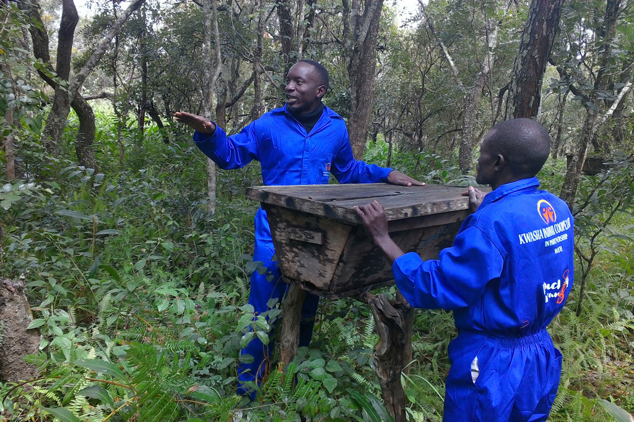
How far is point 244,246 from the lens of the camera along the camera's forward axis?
3.71 metres

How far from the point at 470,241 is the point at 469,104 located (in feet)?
23.8

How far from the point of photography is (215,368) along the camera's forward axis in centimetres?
242

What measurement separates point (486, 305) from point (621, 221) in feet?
17.7

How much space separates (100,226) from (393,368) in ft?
9.01

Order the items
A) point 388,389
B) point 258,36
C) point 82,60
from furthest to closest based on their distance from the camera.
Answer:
1. point 82,60
2. point 258,36
3. point 388,389

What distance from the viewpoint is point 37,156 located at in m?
3.80

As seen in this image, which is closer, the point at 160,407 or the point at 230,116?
the point at 160,407

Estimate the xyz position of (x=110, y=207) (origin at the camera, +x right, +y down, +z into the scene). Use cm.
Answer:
(-187, -3, 389)

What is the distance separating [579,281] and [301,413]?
10.3 feet

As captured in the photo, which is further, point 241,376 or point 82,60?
point 82,60

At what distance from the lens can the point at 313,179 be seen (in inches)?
101

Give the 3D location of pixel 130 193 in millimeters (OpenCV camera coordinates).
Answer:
(-1855, -170, 4289)

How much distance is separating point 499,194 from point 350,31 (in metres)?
4.62

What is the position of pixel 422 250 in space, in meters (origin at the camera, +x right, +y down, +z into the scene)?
(0.50, 0.19, 2.03)

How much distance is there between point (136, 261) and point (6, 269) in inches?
38.7

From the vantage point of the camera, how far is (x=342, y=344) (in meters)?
2.62

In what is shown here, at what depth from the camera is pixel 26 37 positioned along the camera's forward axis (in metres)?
6.77

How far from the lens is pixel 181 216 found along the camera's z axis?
4332 mm

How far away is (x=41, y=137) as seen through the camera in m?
4.69

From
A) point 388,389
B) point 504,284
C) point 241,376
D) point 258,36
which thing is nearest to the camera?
point 504,284

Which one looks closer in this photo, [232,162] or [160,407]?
[160,407]

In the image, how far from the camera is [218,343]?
2348 millimetres
